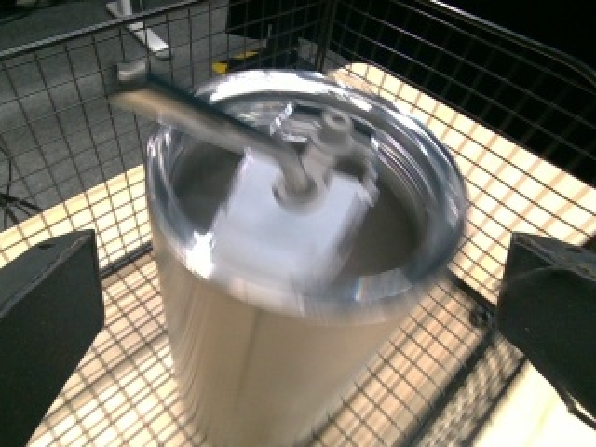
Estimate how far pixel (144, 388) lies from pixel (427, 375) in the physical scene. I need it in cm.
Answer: 17.2 cm.
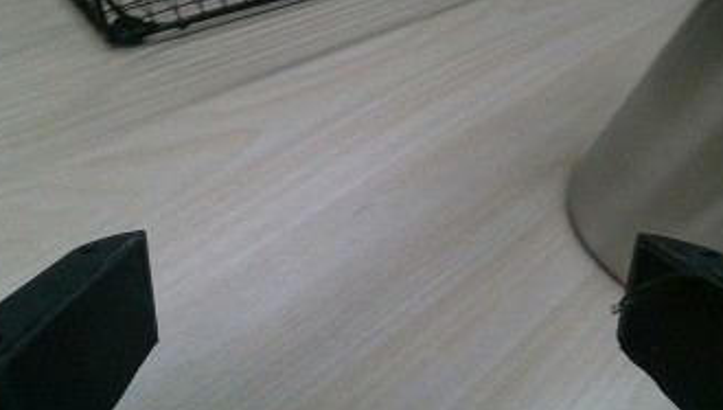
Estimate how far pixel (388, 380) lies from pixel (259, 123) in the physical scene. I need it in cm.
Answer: 12.1 cm.
